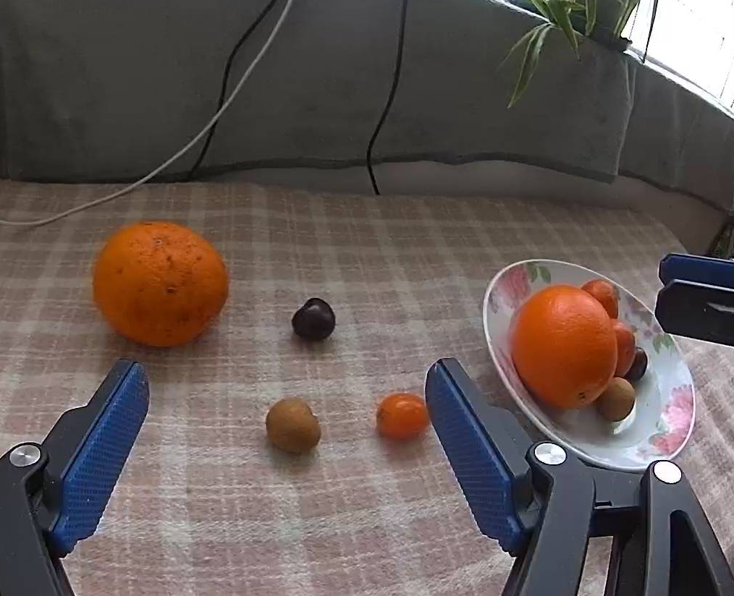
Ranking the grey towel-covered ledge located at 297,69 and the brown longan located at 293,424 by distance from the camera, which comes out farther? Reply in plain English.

The grey towel-covered ledge is further.

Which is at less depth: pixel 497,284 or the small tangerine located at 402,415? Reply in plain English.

Closer: the small tangerine located at 402,415

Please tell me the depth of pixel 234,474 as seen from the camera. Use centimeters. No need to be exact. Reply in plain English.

Around 19 centimetres.

